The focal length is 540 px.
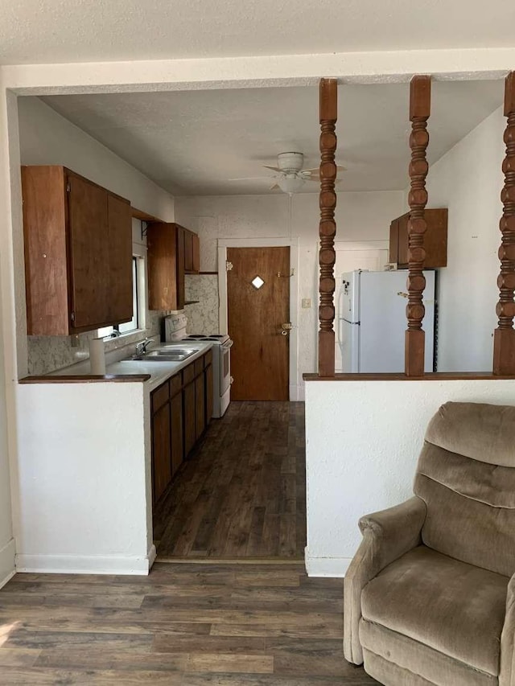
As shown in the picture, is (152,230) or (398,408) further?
(152,230)

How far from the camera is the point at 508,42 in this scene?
2.50 m

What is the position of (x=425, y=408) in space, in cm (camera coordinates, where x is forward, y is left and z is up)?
(271, -83, -33)

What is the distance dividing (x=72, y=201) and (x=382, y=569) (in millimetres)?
2329

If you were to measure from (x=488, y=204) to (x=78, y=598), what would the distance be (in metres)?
3.51

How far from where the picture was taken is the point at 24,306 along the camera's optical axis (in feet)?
9.25

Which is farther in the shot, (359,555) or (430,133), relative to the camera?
(430,133)

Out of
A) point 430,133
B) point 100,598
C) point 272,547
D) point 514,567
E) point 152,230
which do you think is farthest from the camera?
point 152,230

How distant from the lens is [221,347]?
19.6 ft

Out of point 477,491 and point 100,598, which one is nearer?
point 477,491

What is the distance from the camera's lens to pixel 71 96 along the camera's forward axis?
3.16 meters

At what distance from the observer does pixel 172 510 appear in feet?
12.0

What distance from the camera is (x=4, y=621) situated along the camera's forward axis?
2443 mm

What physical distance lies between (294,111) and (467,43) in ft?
4.13

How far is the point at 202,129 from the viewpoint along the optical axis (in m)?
3.89

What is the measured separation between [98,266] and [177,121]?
121cm

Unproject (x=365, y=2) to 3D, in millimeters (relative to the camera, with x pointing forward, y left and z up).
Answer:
(2115, -420, 1325)

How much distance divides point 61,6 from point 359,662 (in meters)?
2.78

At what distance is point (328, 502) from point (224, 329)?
4.41m

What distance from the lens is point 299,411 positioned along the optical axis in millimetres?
6430

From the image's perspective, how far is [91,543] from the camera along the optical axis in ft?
9.36

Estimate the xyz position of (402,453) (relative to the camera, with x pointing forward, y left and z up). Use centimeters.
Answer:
(273, -73, -55)

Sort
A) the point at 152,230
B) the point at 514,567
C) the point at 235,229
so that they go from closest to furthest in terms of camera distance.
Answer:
the point at 514,567 < the point at 152,230 < the point at 235,229
